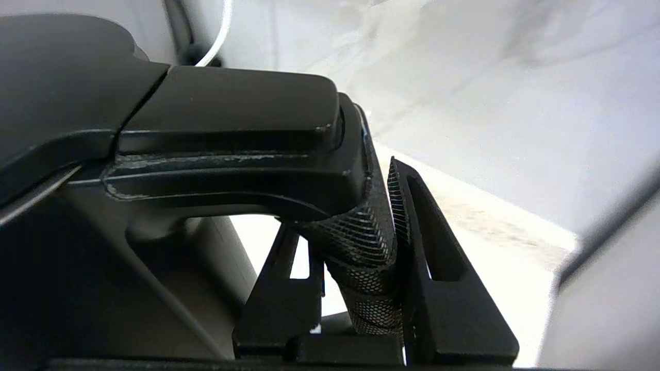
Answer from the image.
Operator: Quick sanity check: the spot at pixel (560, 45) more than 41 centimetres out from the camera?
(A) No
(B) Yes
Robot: (A)
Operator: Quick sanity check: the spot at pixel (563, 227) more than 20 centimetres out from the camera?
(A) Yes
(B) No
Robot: (A)
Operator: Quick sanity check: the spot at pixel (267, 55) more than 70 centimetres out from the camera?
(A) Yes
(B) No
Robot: (B)
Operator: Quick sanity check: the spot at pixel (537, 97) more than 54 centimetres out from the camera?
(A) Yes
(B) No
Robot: (B)
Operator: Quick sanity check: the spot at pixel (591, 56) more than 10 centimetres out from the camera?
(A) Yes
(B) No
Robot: (A)
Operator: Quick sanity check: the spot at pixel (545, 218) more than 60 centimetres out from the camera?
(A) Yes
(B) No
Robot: (B)
